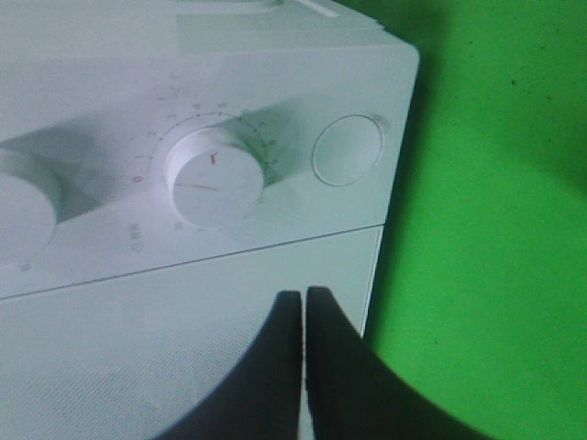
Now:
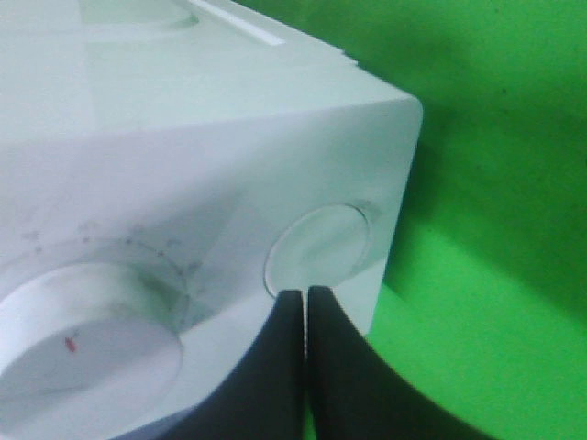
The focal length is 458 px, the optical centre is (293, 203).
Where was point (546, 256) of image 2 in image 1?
[489, 149]
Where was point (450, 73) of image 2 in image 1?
[441, 39]
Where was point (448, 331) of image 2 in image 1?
[436, 218]
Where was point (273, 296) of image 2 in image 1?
[317, 176]
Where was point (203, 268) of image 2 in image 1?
[277, 144]
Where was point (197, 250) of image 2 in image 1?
[275, 132]
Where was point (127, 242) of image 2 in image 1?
[240, 119]
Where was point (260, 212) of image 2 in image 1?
[312, 113]
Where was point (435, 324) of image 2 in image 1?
[429, 216]
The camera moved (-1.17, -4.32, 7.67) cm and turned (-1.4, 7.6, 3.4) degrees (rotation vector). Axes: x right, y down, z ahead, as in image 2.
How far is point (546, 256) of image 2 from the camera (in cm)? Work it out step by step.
Same point in image 1: (489, 149)
Lens distortion: small
With the camera's turn undone = (489, 149) rotated by (1.4, -7.6, -3.4) degrees = (418, 131)
Disparity in x = 418 - 546 = -128 px
Pixels from centre = 418 - 293 = 125 px
Depth = (focal length * move right - pixels from centre * move ahead) / disparity = (458 * (-1.17) - 125 * 7.67) / (-128) = (-535.86 - 958.75) / (-128) = -1494.61 / (-128) = 11.7 cm
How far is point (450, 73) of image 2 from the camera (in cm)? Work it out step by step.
Same point in image 1: (441, 39)
Lens distortion: small
With the camera's turn undone = (441, 39) rotated by (1.4, -7.6, -3.4) degrees = (367, 25)
Disparity in x = 367 - 450 = -83 px
Pixels from centre = 367 - 293 = 74 px
Depth = (focal length * move right - pixels from centre * move ahead) / disparity = (458 * (-1.17) - 74 * 7.67) / (-83) = (-535.86 - 567.58) / (-83) = -1103.44 / (-83) = 13.3 cm
